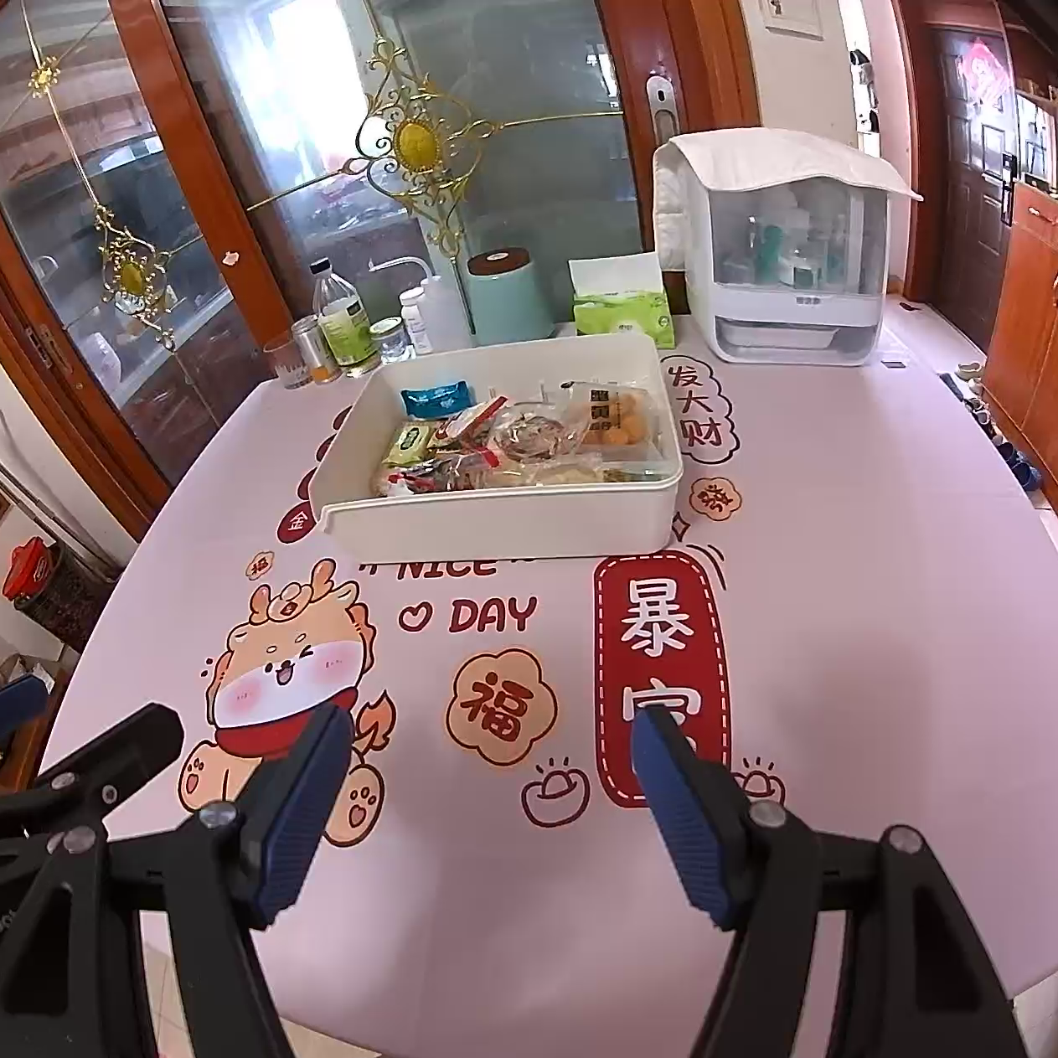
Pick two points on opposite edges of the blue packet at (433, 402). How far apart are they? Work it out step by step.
Real span ≈ 7.6 cm
Endpoints: (405, 407), (471, 396)
Span in the image = √((471 − 405)² + (407 − 396)²) = 67 px
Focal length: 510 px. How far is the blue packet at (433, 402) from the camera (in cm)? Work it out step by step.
Distance from the camera = focal length × real span / span in the image = 510 × 7.6 / 67 = 57.9 cm
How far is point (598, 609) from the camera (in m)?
0.388
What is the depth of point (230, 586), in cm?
50.8
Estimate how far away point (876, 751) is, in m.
0.261
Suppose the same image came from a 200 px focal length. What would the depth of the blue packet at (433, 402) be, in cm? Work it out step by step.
Distance from the camera = focal length × real span / span in the image = 200 × 7.6 / 67 = 22.7 cm
